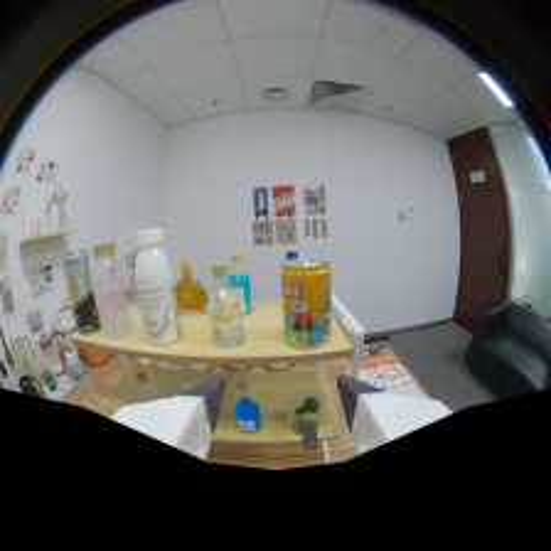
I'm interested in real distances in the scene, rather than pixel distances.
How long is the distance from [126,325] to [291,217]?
185.1 centimetres

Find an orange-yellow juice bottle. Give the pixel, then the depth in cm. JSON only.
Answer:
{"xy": [306, 301], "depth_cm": 21.7}

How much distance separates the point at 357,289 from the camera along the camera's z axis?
6.860ft

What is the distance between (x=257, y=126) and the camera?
1.778m

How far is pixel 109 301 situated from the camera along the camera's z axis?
0.783ft

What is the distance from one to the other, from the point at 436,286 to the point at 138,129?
3592 millimetres

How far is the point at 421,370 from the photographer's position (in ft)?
4.814

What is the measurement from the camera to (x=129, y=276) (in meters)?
1.338

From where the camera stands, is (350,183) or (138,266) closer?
(138,266)

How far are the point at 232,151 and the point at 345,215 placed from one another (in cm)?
128.2

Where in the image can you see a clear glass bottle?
(227, 311)

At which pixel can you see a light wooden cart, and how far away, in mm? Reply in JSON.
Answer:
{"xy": [264, 348], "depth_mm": 240}

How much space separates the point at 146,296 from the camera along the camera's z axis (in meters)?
0.226

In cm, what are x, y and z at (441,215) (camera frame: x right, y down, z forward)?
(199.3, -74.4, 191.8)

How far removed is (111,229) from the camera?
45.91 inches

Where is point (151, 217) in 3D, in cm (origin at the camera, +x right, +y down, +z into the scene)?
(-114.6, -54.8, 169.2)

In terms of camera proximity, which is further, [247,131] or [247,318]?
[247,131]

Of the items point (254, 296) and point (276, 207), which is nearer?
point (276, 207)

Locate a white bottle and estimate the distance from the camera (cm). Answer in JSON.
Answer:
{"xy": [153, 289], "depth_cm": 22.8}

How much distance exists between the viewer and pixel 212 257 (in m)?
2.031

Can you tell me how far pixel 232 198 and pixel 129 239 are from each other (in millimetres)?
1025
